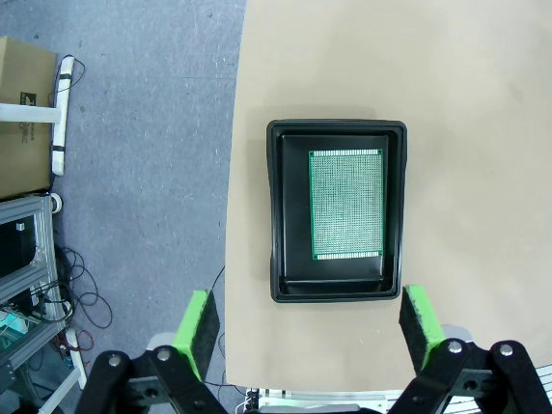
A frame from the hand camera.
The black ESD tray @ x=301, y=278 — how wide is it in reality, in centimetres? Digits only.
13.2

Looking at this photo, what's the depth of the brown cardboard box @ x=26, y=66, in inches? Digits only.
37.0

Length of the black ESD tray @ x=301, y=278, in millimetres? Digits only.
189

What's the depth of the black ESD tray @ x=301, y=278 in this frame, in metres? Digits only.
0.381

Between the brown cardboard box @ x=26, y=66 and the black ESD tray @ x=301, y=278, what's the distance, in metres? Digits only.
1.314

